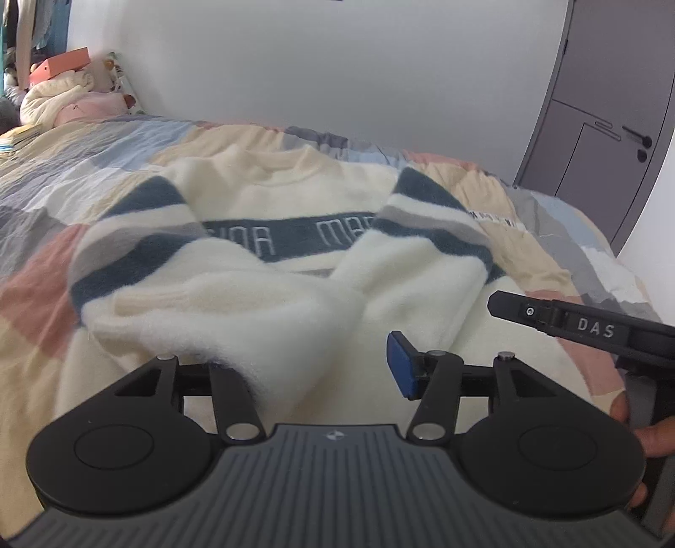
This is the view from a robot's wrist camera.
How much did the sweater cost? The photo can't tell me its price.
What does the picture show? A gripper is held over a cream sweater with dark and grey stripes, laid on a bed with patterned bedding.
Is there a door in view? Yes, on the right.
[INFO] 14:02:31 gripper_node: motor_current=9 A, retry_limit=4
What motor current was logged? 9 A
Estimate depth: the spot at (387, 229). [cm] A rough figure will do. That's 39 cm.
